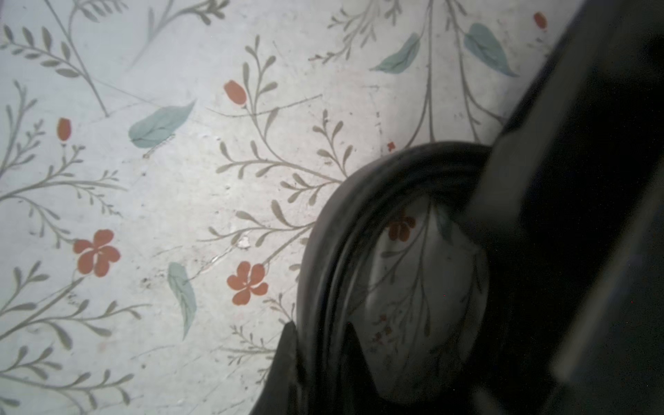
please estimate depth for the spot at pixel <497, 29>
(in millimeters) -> 109mm.
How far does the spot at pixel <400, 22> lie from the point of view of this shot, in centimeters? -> 10.5cm.
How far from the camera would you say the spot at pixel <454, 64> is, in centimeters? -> 10.8cm.
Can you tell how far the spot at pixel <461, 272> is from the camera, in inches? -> 4.4in.
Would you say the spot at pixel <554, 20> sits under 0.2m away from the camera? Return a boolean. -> True
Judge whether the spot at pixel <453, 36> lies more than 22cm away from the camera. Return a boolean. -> False
